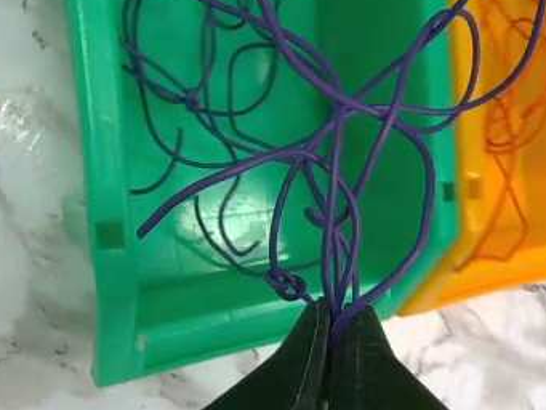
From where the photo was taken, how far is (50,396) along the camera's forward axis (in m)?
0.242

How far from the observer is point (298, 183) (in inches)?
10.78

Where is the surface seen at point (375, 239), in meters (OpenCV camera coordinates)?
(0.041, 0.014, 0.249)

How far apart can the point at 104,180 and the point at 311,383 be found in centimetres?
9.7

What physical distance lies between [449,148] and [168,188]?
10.9 centimetres

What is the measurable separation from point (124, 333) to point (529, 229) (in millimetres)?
208

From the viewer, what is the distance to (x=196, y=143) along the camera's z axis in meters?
0.257

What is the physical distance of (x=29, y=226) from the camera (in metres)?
0.238

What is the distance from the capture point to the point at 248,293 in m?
0.238

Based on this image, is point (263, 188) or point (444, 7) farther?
point (263, 188)

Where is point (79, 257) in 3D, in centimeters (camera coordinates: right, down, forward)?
(-7.1, 2.0, 24.5)

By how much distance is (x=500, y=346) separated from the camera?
330 millimetres

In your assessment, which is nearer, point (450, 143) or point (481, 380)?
point (450, 143)

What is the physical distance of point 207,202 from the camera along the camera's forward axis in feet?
0.854

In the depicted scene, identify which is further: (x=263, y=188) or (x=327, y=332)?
(x=263, y=188)

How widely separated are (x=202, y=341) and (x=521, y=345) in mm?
203

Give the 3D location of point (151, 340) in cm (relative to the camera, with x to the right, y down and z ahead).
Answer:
(-3.9, 4.4, 21.0)

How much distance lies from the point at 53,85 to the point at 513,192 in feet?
0.733

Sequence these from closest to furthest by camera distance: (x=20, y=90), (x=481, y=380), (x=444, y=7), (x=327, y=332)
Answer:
(x=327, y=332) < (x=444, y=7) < (x=20, y=90) < (x=481, y=380)

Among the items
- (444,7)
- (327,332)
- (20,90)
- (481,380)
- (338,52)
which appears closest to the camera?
(327,332)

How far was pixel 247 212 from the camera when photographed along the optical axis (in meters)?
0.267

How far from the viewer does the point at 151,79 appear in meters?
0.249
